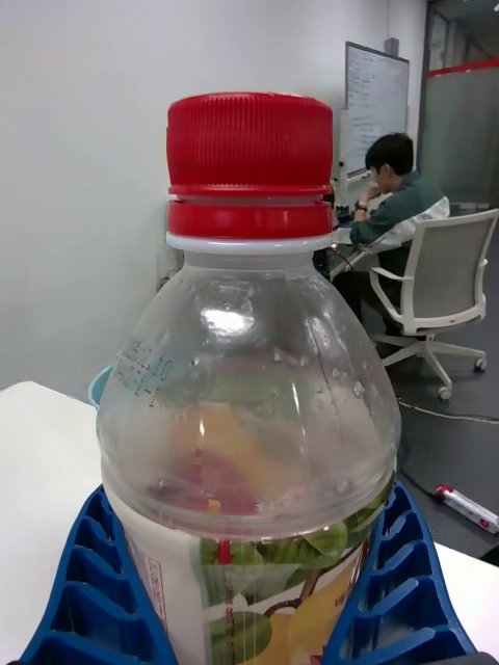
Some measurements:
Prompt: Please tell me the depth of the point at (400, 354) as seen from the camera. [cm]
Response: Around 229.9 cm.

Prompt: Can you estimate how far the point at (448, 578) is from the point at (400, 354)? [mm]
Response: My estimate is 1929 mm.

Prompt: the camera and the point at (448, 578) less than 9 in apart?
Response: Nope

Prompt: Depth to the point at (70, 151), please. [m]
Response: 1.575 m.

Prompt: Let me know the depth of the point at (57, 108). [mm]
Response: It's 1509 mm away.

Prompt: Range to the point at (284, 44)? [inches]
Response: That's 106.7 in.

